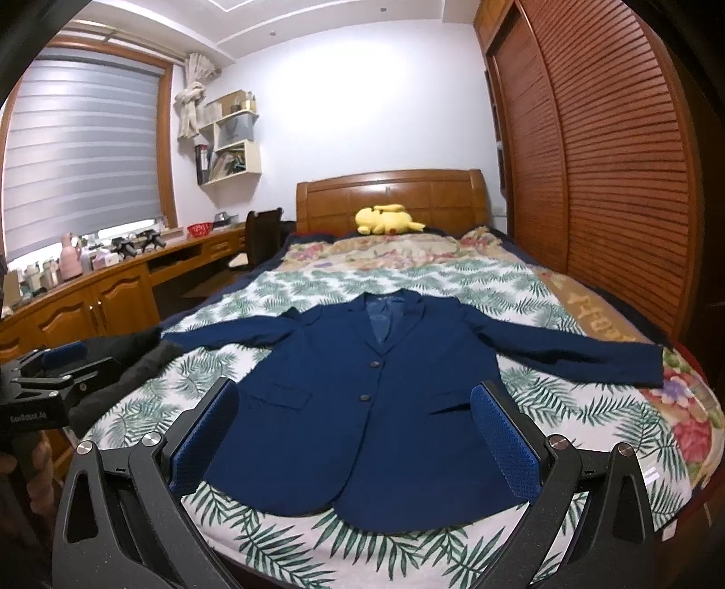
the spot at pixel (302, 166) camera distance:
2.07m
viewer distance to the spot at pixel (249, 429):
0.36m
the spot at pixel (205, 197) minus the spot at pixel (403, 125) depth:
0.30m
